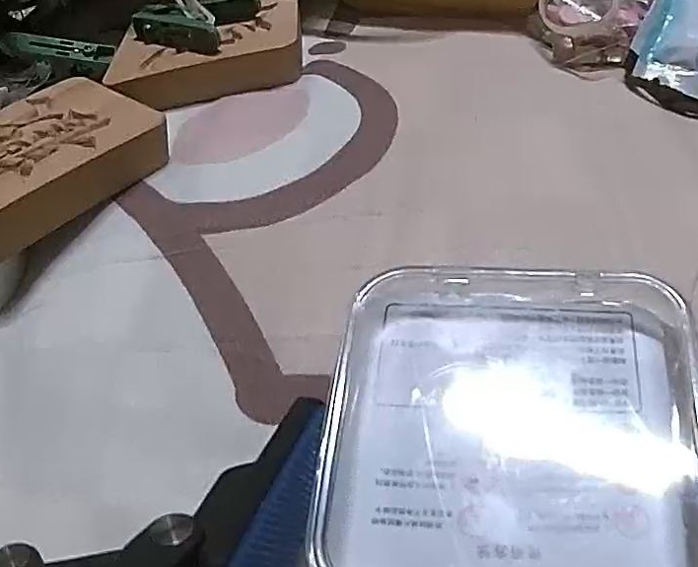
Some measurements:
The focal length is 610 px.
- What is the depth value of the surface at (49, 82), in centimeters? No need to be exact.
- About 21 cm
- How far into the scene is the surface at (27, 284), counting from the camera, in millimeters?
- About 156 mm
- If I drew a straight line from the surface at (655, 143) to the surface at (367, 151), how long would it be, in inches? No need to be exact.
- About 3 in
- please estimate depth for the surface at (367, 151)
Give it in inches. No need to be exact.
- About 7 in
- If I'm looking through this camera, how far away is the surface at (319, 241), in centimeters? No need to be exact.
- About 15 cm
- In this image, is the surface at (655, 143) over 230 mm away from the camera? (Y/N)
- N
